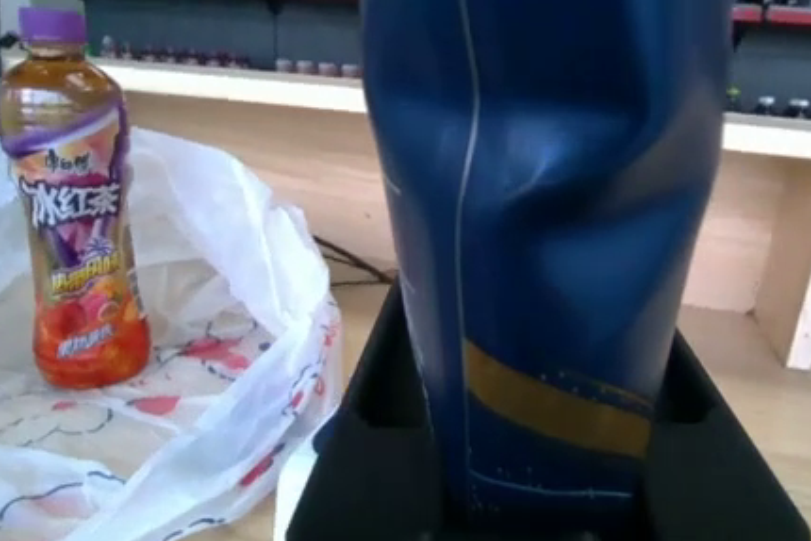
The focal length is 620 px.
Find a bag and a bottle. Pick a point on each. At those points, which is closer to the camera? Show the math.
Bag: at (31, 474), depth ≈ 30.2 cm
Bottle: at (61, 110), depth ≈ 33.3 cm
Depths: 30.2 < 33.3
Closer: bag
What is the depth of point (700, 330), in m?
0.521
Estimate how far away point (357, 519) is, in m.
0.066
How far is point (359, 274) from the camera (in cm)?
60.4
